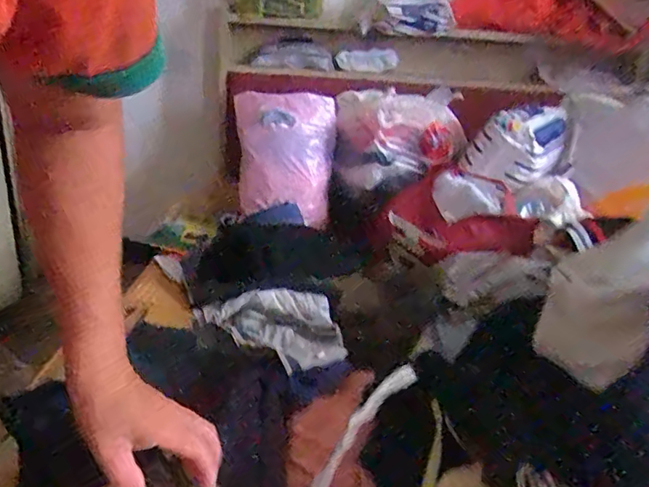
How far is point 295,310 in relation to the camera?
0.667 metres

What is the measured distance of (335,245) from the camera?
1045 millimetres

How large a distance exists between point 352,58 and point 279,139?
0.760m

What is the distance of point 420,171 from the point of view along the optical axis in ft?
3.432

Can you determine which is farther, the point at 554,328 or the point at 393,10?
the point at 393,10

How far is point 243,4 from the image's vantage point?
1.585m

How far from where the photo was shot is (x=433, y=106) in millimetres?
1104

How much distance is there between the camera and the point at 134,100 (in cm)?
115.6

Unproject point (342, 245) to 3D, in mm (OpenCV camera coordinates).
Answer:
(37, 4, 1043)

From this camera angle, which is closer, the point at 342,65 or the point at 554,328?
the point at 554,328

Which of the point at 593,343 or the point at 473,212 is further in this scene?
the point at 473,212

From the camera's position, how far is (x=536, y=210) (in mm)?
914

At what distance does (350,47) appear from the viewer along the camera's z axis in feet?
5.618

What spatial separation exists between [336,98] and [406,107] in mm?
151

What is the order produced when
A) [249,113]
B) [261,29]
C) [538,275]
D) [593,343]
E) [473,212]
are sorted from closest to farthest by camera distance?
[593,343], [538,275], [473,212], [249,113], [261,29]

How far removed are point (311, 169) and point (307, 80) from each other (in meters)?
0.624

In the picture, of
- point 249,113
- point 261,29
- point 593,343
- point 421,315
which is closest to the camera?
point 593,343

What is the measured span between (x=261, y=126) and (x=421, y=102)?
0.344 metres

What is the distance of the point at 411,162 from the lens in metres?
1.051

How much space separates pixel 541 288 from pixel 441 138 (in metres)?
0.422

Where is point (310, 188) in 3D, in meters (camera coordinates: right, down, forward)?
(-0.029, -0.114, 1.077)

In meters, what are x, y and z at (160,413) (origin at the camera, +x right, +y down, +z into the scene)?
(-0.129, 0.135, 0.406)

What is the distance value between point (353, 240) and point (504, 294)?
349 mm
